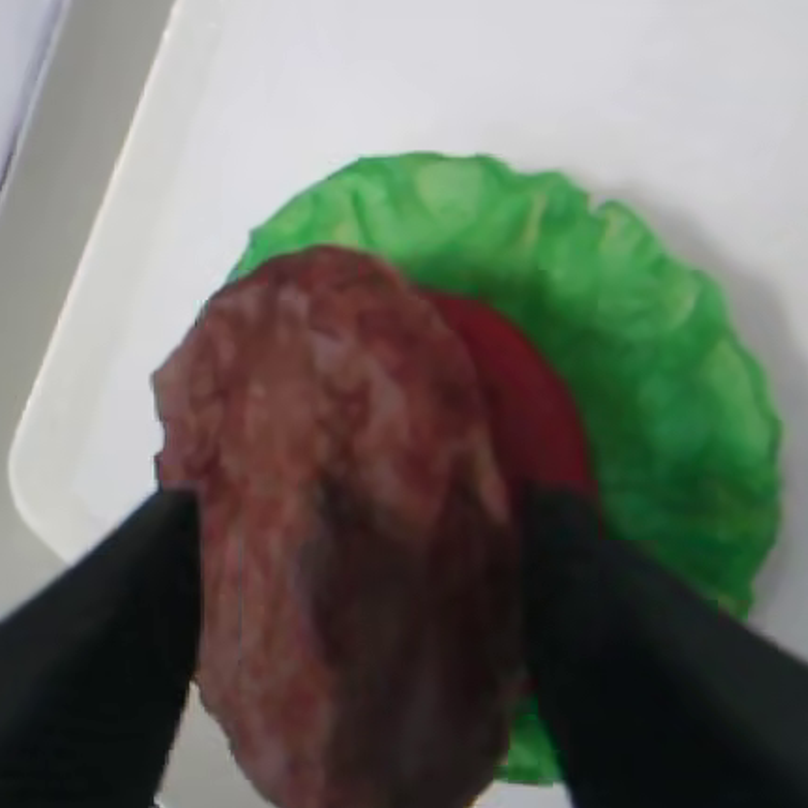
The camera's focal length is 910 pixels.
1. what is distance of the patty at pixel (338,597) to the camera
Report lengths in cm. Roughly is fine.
11 cm.
